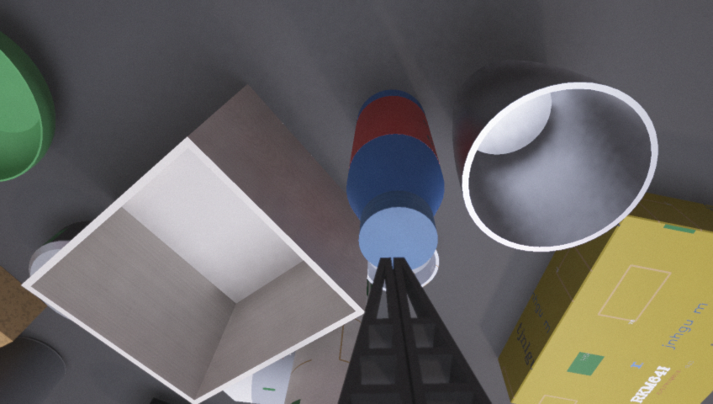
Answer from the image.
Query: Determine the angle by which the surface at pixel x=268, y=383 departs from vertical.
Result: 65°.
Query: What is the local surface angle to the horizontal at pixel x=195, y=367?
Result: 90°.
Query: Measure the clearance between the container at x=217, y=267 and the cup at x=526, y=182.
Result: 3 inches.
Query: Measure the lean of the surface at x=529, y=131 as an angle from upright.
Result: 90°.
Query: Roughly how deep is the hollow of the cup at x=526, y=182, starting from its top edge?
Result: 4 inches.
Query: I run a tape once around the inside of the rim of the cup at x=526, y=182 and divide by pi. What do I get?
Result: 3 inches.
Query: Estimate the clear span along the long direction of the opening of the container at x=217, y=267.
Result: 5 inches.
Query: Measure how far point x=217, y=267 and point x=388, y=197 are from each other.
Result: 9 inches.
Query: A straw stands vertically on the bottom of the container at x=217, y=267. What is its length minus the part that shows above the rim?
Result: 4 inches.
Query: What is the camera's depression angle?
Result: 60°.
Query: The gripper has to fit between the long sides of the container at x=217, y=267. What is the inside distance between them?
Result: 5 inches.
